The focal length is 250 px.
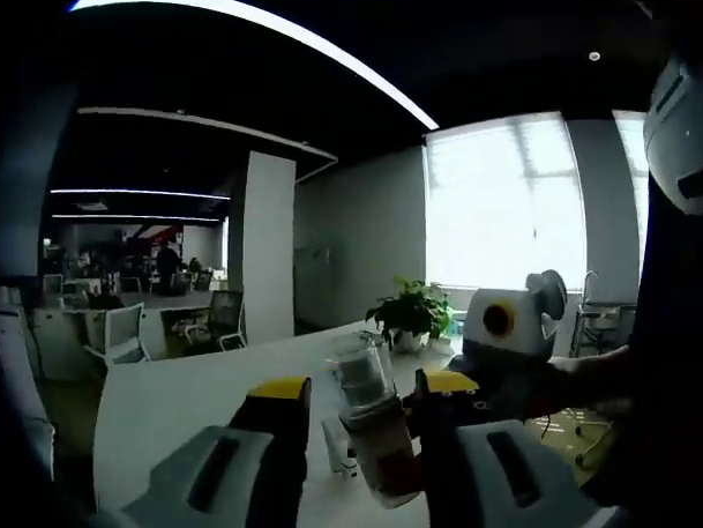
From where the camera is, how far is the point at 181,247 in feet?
14.996

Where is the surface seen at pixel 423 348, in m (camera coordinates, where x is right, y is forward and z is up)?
(0.350, 1.118, -0.418)

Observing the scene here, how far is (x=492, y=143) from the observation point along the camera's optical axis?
2.062 meters

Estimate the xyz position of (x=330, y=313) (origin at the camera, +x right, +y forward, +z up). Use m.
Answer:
(-0.320, 3.669, -0.758)

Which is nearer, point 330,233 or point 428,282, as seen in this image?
point 428,282

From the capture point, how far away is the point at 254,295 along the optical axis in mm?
2874

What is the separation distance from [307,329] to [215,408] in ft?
11.348

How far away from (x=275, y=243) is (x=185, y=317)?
4.884ft

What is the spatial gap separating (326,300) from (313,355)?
264.5 cm

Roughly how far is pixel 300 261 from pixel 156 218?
3682 millimetres

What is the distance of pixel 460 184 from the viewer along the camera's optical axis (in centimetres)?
239.6

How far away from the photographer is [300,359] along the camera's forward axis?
102.8 centimetres

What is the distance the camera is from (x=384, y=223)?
303.9 cm

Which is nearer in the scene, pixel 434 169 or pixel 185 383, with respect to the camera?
pixel 185 383

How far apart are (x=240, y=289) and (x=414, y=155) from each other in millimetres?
2723

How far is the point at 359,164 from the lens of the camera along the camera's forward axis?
3.307 m

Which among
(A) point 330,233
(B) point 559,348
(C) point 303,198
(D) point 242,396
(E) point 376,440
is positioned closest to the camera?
(E) point 376,440

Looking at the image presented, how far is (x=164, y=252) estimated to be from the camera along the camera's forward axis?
3.204 metres

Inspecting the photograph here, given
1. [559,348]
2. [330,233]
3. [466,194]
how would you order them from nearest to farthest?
[559,348] < [466,194] < [330,233]

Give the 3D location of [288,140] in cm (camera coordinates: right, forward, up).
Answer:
(-82.3, 275.1, 156.6)

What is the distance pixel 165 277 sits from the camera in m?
3.043

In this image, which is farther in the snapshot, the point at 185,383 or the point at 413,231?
the point at 413,231

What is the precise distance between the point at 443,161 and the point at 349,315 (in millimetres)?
2401
